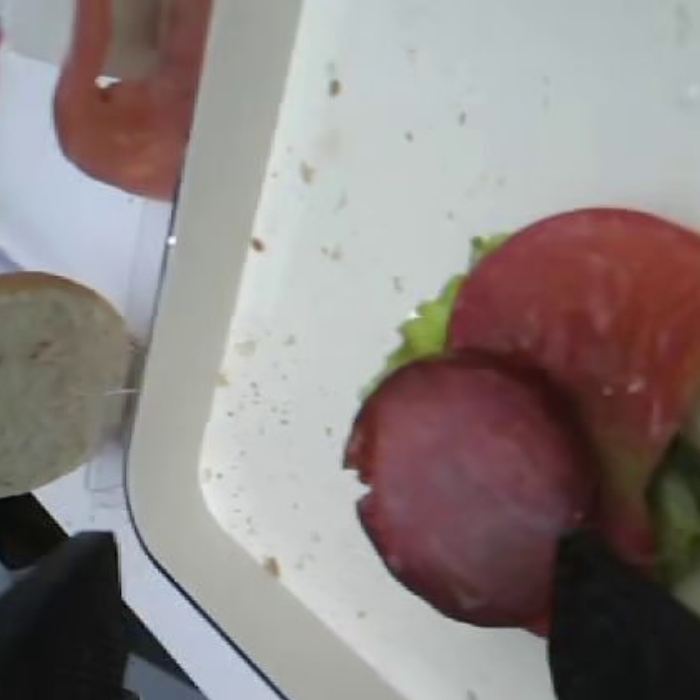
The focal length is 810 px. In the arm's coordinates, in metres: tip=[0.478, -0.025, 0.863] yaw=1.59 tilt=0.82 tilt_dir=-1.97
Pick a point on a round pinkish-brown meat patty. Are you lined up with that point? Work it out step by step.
Round pinkish-brown meat patty: at (471, 486)
Spot straight below the gripper: (519, 530)
Offset right in the image ~ -0.010 m
Offset up in the image ~ 0.007 m
Image right, in the arm's axes = (cos(yaw), sin(yaw)) = (cos(1.59), sin(1.59)) = (-0.019, 1.000)
Image up, in the arm's axes = (-sin(yaw), cos(yaw)) = (-1.000, -0.019)
Move = offset right * image right + offset up * image up = -0.010 * (-0.019, 1.000) + 0.007 * (-1.000, -0.019) = (-0.007, -0.010) m
Goal = tip + move = (0.478, -0.025) + (-0.007, -0.010) = (0.471, -0.035) m
Distance to move = sqrt((-0.007)**2 + (-0.010)**2) = 0.012 m
Lined up (within 0.02 m)? 0.012 < 0.02, so yes
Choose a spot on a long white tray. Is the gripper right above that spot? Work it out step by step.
Long white tray: at (203, 414)
Spot straight below the gripper: (519, 530)
Offset right in the image ~ -0.141 m
Offset up in the image ~ 0.007 m
Image right, in the arm's axes = (cos(yaw), sin(yaw)) = (cos(1.59), sin(1.59)) = (-0.019, 1.000)
Image up, in the arm's axes = (-sin(yaw), cos(yaw)) = (-1.000, -0.019)
Move = offset right * image right + offset up * image up = -0.141 * (-0.019, 1.000) + 0.007 * (-1.000, -0.019) = (-0.004, -0.141) m
Goal = tip + move = (0.478, -0.025) + (-0.004, -0.141) = (0.474, -0.166) m
Distance to move = sqrt((-0.004)**2 + (-0.141)**2) = 0.141 m
Lined up (within 0.02 m)? 0.141 >= 0.02, so no
